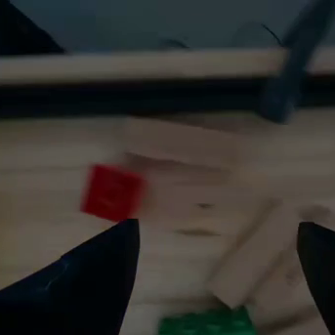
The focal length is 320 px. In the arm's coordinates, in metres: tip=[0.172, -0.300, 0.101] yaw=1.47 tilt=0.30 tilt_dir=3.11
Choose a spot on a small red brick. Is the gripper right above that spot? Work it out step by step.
Small red brick: pixel (110, 191)
Spot straight below the gripper: (211, 195)
Offset right in the picture ≈ -0.064 m
Offset up in the picture ≈ 0.004 m
Picture right, in the arm's axes = (cos(yaw), sin(yaw)) = (cos(1.47), sin(1.47)) = (0.101, 0.995)
Picture up, in the arm's axes = (-sin(yaw), cos(yaw)) = (-0.995, 0.101)
Move = offset right * picture right + offset up * picture up = -0.064 * (0.101, 0.995) + 0.004 * (-0.995, 0.101) = (-0.010, -0.063) m
New position = tip + move = (0.172, -0.300) + (-0.010, -0.063) = (0.162, -0.363) m
Length of the move = sqrt((-0.010)^2 + (-0.063)^2) = 0.064 m
Lined up (within 0.02 m)? 0.064 >= 0.02, so no
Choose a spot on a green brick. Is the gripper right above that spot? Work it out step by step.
Green brick: pixel (206, 328)
Spot straight below the gripper: (211, 195)
Offset right in the picture ≈ -0.003 m
Offset up in the picture ≈ -0.083 m
Picture right, in the arm's axes = (cos(yaw), sin(yaw)) = (cos(1.47), sin(1.47)) = (0.101, 0.995)
Picture up, in the arm's axes = (-sin(yaw), cos(yaw)) = (-0.995, 0.101)
Move = offset right * picture right + offset up * picture up = -0.003 * (0.101, 0.995) + (-0.083) * (-0.995, 0.101) = (0.082, -0.011) m
New position = tip + move = (0.172, -0.300) + (0.082, -0.011) = (0.254, -0.311) m
Length of the move = sqrt(0.082^2 + (-0.011)^2) = 0.083 m
Lined up (within 0.02 m)? 0.083 >= 0.02, so no
